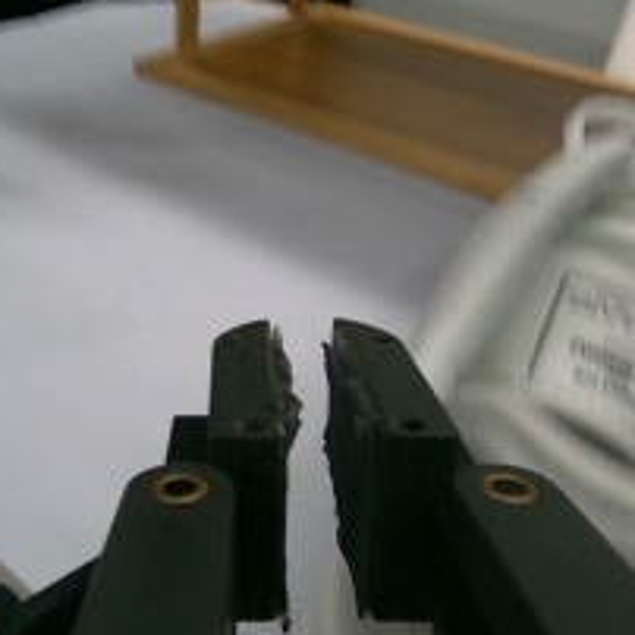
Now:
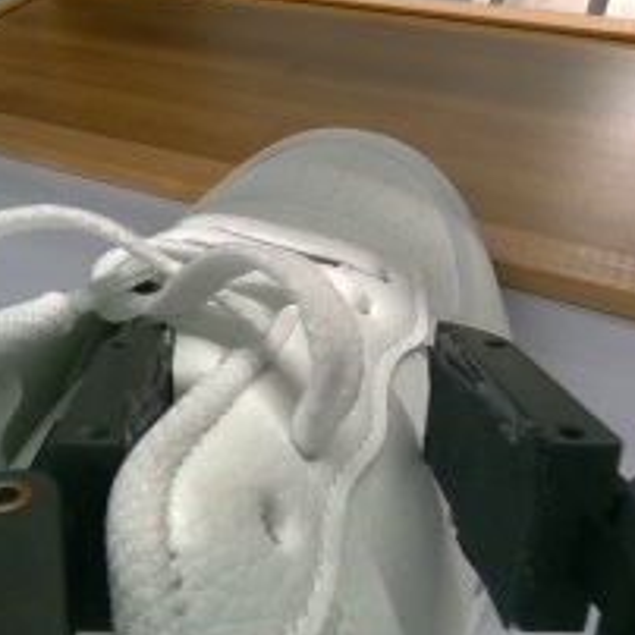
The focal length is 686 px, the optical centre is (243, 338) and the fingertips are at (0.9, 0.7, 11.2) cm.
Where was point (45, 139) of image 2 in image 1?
[343, 128]
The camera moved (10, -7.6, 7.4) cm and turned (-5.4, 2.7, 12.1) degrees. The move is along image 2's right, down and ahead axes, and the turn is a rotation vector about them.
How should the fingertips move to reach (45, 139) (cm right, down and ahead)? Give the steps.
In image 1: (343, 128)
Lens distortion: small
Without the rotation = (343, 128) rotated by (5.4, -2.7, -12.1) degrees = (259, 43)
Disparity in x = 259 − 45 = 214 px
Pixels from centre = 259 − 243 = 16 px
Depth = (focal length × move right − pixels from centre × move ahead) / disparity = (686 × 10 − 16 × 7.4) / 214 = (6860 − 118.4) / 214 = 6741.6 / 214 = 31.5 cm
Right of the camera = (x − centre x) × depth / focal length = (45 − 243) × 31.5 / 686 = -9.1 cm
Down from the camera = (y − centre y) × depth / focal length = (139 − 338) × 31.5 / 686 = -9.1 cm
Offset = (right, down, depth) − fingertips = (-9.1, -9.1, 31.5) − (0.9, 0.7, 11.2) = (-10.0, -9.8, 20.3) cm
Is that point where the fingertips would close? no
